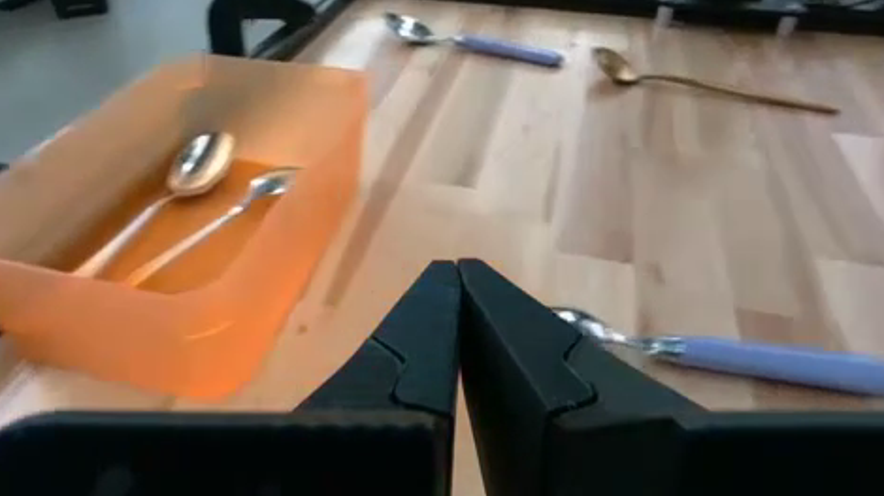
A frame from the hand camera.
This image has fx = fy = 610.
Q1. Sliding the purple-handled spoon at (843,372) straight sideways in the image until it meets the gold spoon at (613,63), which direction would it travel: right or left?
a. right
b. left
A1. b. left

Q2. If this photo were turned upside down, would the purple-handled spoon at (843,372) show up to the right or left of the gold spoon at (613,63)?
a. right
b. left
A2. b. left

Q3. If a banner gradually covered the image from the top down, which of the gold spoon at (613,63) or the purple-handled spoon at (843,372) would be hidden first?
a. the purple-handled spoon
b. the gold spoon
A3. b. the gold spoon

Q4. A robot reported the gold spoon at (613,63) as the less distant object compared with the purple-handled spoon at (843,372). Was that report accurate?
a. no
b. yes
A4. a. no

